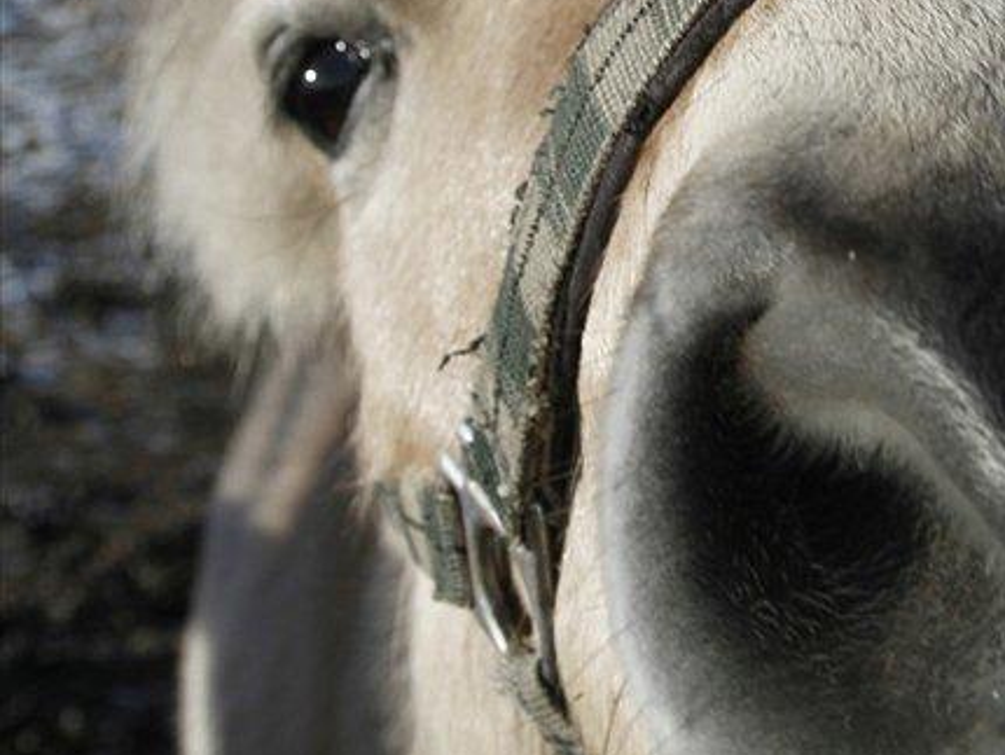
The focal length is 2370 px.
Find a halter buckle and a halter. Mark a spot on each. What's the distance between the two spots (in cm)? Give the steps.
Halter buckle: at (503, 564), depth ≈ 42.0 cm
Halter: at (597, 162), depth ≈ 37.4 cm
Difference in the image plane ≈ 7.6 cm
Depth difference = 42.0 − 37.4 = 4.6 cm
Straight-line distance = √(difference in the image plane² + depth difference²) = √(7.6² + 4.6²) = 8.9 cm
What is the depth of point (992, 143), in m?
0.298
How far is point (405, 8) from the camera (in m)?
0.458
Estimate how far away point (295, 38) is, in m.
0.477
